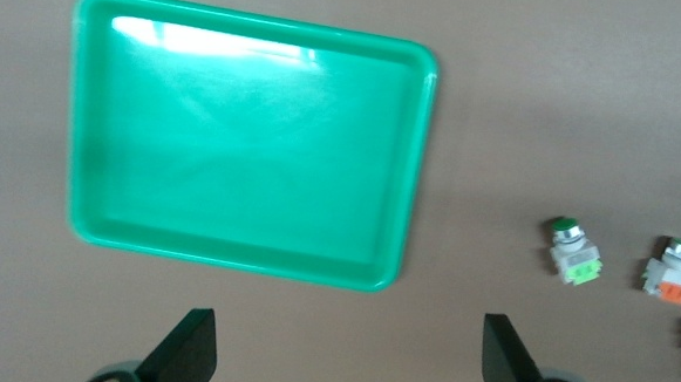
Operator: Operator check: the green tray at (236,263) left or right of TCP?
A. left B. right
Robot: A
Operator: Side offset from my fingertips to the green-capped button?
A. 20.7 cm to the right B. 20.7 cm to the left
Robot: A
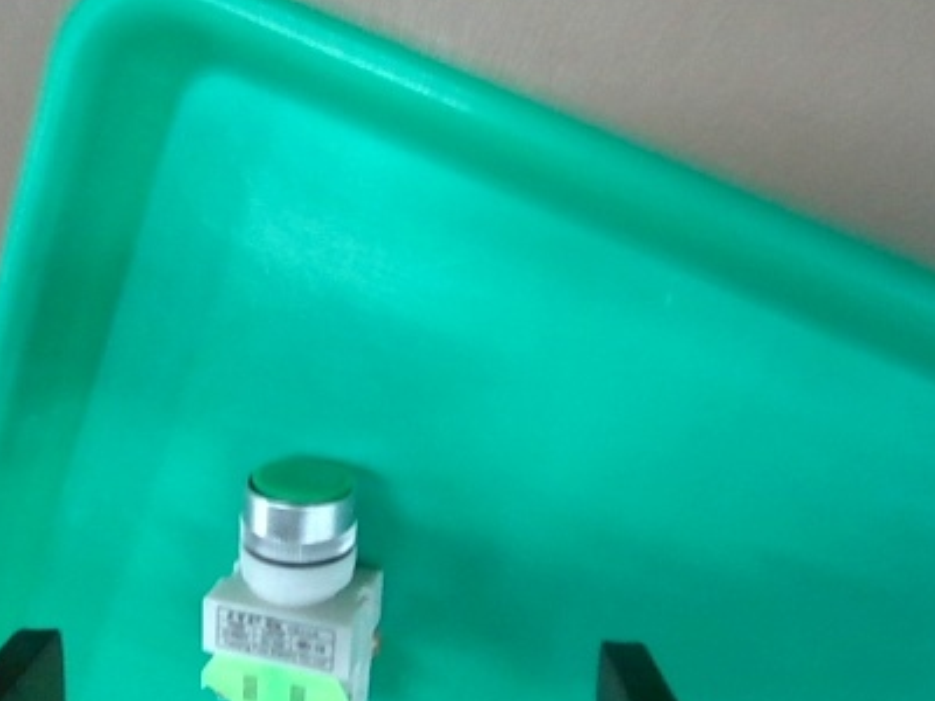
Operator: Operator check: the light green cap at (293,590) left or right of TCP?
A. left B. right
Robot: A
